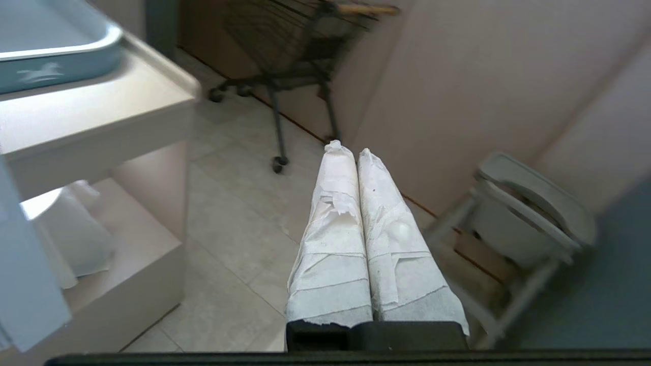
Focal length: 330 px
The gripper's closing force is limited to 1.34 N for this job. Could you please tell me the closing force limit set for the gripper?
The closing force limit is 1.34 N.
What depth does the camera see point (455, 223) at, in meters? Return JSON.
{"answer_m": 1.26}
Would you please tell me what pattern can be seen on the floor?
Large square tiles with thin lines
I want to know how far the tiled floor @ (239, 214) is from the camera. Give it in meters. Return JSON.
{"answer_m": 1.63}
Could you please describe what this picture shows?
A gripper with two fingers wrapped in white tape points down towards a tiled floor, with a wheeled cart, a pale chair-like object and a shelf unit holding a blue-grey tray around it.
